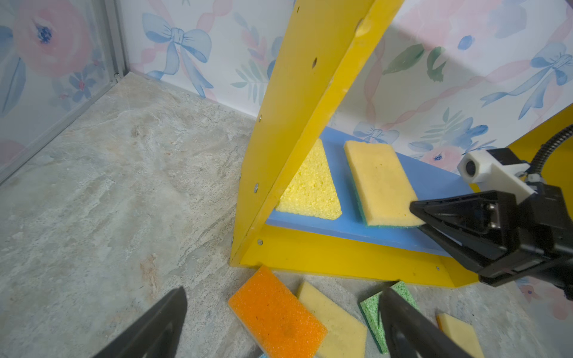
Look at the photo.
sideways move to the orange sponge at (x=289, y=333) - 12 mm right.
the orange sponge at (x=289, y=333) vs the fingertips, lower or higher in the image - Lower.
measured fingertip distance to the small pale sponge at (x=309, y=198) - 135 mm.
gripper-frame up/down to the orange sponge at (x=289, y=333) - 178 mm down.
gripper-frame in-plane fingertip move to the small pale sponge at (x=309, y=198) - 33 mm right / 24 mm down.
